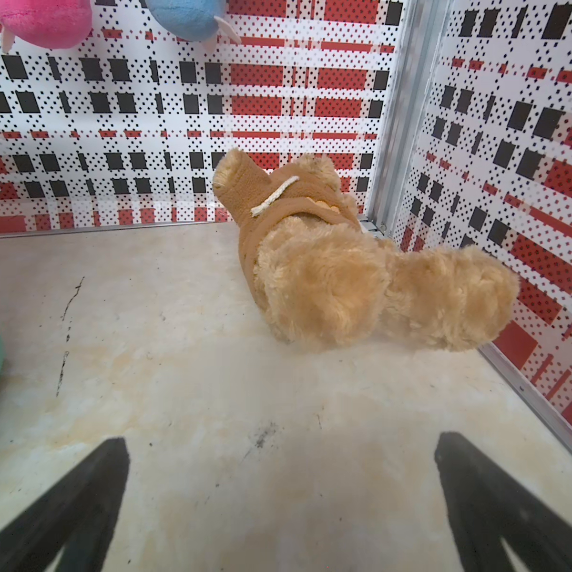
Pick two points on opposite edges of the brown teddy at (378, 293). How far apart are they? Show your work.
True span ≈ 23.6 cm
Edges: (213, 194), (471, 349)
Span in pixels = √((471 − 213)² + (349 − 194)²) = 301 px
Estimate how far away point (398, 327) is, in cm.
22.2
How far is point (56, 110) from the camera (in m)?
0.398
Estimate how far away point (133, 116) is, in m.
0.416
